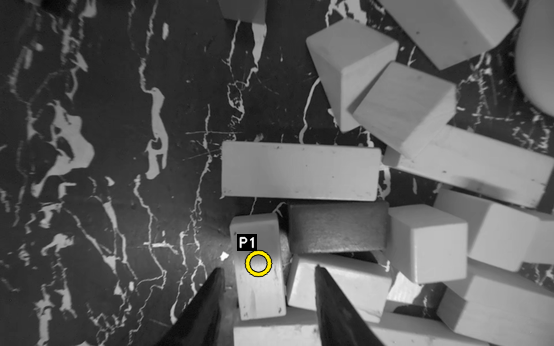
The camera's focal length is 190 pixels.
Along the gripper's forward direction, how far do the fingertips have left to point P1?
0.7 inches

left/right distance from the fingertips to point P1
0.3 inches to the left

